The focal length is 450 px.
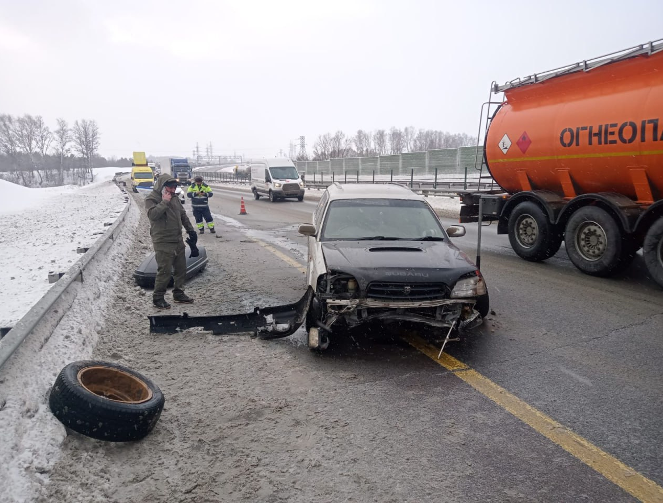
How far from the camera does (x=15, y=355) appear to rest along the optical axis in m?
3.19

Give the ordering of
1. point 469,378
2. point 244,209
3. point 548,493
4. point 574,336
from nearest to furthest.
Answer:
point 548,493
point 469,378
point 574,336
point 244,209

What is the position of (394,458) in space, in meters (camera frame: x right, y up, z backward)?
(0.40, -1.31, -2.88)

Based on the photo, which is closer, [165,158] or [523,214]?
[523,214]

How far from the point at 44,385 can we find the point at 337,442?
209cm

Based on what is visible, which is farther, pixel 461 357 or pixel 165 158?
pixel 165 158

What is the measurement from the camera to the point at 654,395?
3.58 m

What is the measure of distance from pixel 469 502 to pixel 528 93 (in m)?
8.36

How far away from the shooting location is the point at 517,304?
606cm

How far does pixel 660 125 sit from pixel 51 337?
7.84 m

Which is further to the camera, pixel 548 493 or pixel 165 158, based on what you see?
pixel 165 158

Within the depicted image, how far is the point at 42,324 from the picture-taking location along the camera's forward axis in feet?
12.6

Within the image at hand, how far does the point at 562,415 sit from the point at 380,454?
1455 mm

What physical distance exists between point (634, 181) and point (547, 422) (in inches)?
210

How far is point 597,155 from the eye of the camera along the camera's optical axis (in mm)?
7332

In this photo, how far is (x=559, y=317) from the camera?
550 cm

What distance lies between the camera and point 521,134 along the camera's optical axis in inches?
348

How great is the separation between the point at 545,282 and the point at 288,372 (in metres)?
4.90

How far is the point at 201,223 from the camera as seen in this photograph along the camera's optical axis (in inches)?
500

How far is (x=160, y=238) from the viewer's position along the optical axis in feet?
19.9

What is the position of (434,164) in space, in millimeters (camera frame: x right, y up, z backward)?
(7908, 6677, -34938)

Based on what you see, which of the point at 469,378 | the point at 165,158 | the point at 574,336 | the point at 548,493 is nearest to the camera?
the point at 548,493

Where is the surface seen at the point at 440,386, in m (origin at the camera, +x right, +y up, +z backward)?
(0.92, -1.14, -3.81)
